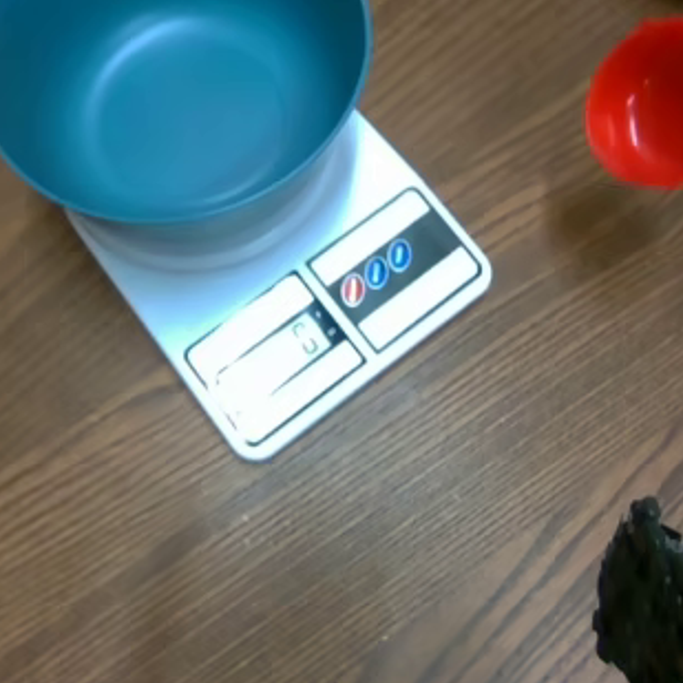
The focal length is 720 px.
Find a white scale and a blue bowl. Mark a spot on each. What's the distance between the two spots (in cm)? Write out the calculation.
White scale: at (284, 306), depth ≈ 34.2 cm
Blue bowl: at (171, 56), depth ≈ 36.5 cm
Gap in the image plane ≈ 13.9 cm
Depth gap = 36.5 − 34.2 = 2.3 cm
Distance = √(gap in the image plane² + depth gap²) = √(13.9² + 2.3²) = 14.1 cm
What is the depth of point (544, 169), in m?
0.379
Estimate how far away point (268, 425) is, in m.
0.331
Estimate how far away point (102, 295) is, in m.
0.374
